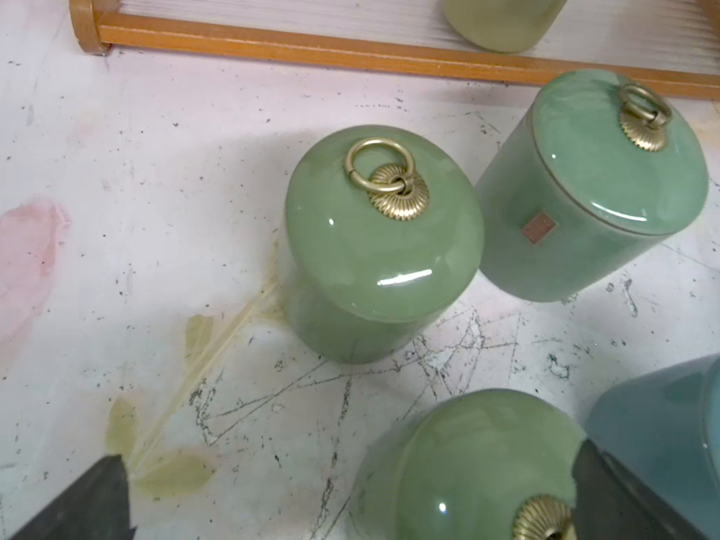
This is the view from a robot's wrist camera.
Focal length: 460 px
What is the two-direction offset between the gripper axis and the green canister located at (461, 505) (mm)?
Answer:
Go 28 mm to the right and 31 mm down.
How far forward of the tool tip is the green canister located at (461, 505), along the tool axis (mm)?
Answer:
Approximately 15 mm.
